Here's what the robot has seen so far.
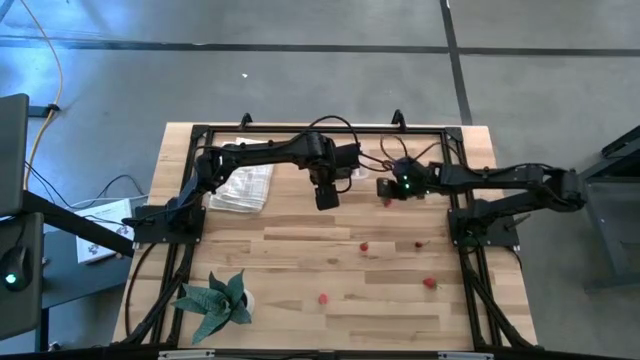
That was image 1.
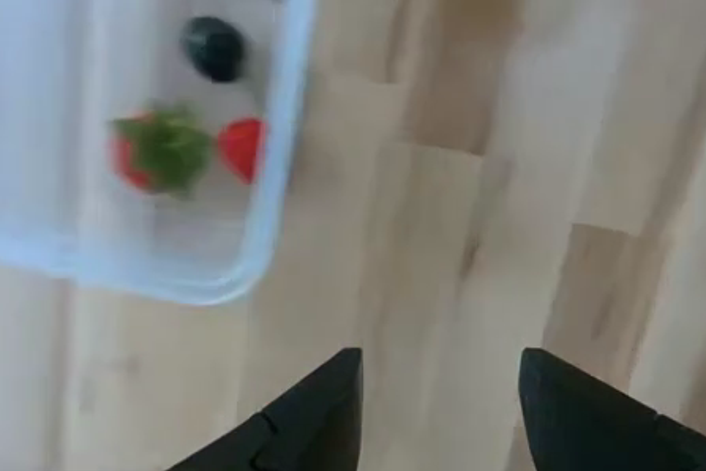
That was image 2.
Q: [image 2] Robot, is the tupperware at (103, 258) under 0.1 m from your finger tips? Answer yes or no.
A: no
